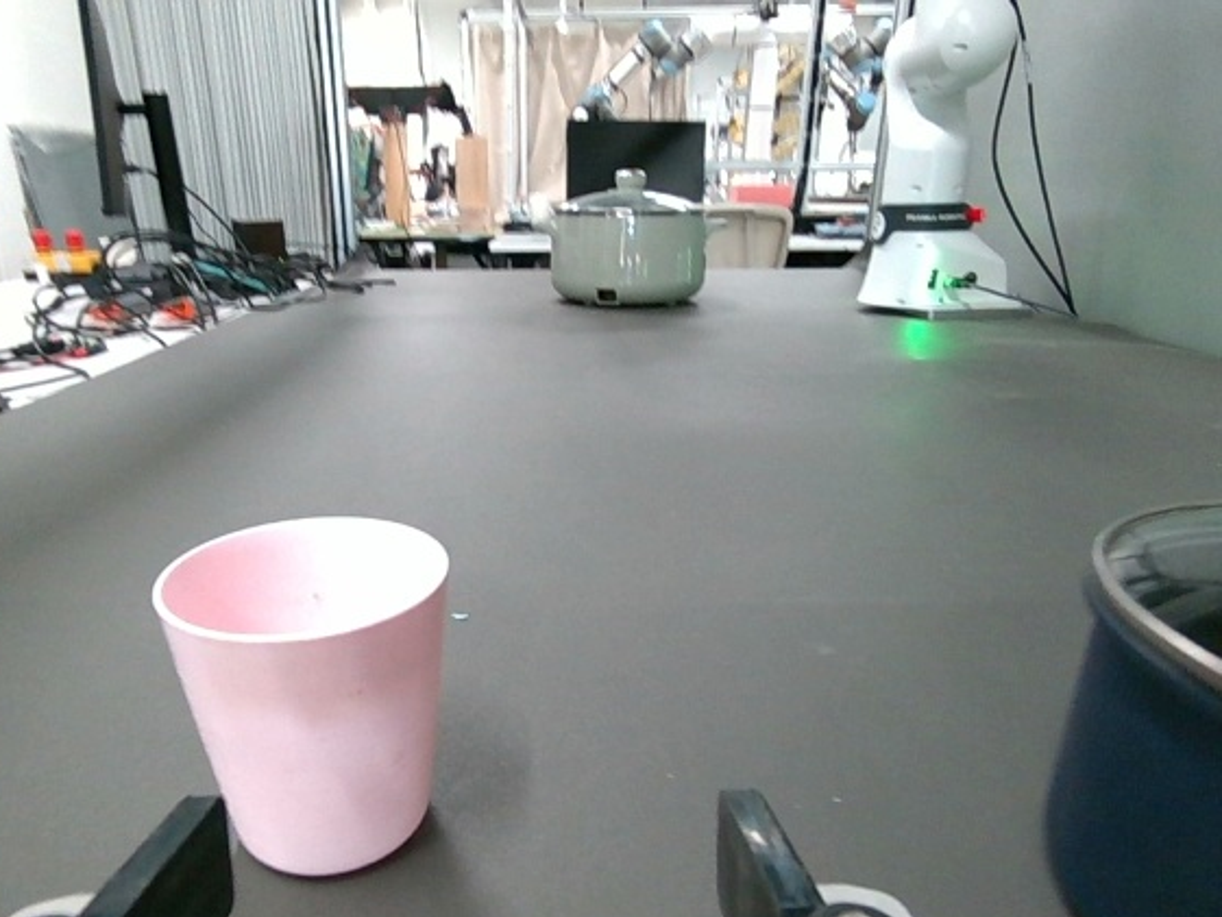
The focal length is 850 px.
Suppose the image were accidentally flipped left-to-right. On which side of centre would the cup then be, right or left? right
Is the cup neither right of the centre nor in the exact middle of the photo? yes
